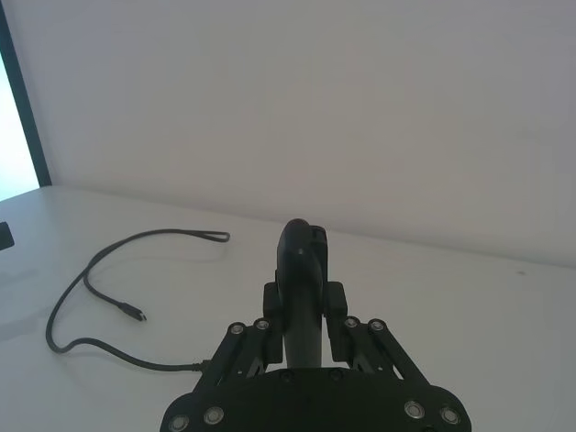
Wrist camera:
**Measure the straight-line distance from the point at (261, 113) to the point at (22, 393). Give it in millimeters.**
About 434 millimeters apart.

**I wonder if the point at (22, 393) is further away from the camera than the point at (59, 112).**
no

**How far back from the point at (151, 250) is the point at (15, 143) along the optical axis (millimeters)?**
310 millimeters, approximately.

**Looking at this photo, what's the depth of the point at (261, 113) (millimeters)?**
Close to 547 millimeters.

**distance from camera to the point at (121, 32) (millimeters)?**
582 millimeters.

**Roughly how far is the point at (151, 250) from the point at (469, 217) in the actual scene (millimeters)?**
My estimate is 429 millimeters.

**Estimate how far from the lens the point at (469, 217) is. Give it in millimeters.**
The point at (469, 217) sits about 499 millimeters away.

